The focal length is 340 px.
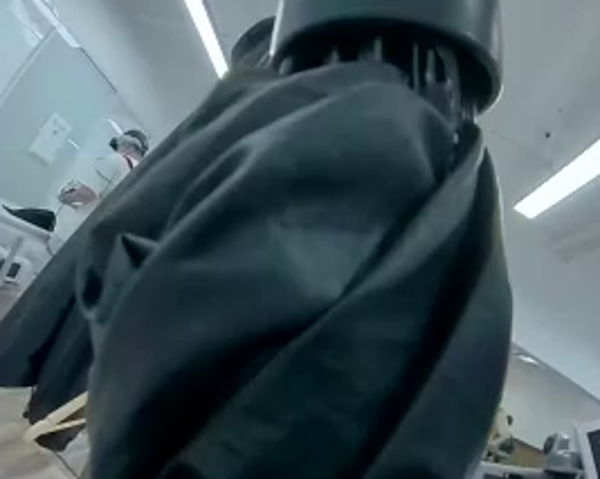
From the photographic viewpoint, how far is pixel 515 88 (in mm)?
2879

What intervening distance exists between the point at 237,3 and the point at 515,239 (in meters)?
4.027

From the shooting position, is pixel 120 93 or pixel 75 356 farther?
pixel 120 93

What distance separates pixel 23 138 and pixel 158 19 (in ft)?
6.340

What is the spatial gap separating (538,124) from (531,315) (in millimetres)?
2096

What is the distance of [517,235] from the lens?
12.606 feet

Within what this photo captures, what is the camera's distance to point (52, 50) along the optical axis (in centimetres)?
273.0

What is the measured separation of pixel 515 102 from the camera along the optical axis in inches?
117.65

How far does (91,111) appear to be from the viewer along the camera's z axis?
3.459 m

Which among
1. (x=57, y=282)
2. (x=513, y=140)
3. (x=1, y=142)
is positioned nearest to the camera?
(x=57, y=282)

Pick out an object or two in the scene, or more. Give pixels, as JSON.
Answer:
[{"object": "umbrella", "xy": [302, 349]}]

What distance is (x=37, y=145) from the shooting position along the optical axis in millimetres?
2937

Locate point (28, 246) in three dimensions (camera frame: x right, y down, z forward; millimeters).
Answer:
(-2575, -47, 2680)

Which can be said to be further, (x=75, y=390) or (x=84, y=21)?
(x=84, y=21)

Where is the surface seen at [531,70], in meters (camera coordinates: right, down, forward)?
(1.972, -1.506, 2.635)

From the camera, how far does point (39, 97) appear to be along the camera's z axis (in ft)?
9.140

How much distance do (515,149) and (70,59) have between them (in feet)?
15.176

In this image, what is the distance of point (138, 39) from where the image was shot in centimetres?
361.3
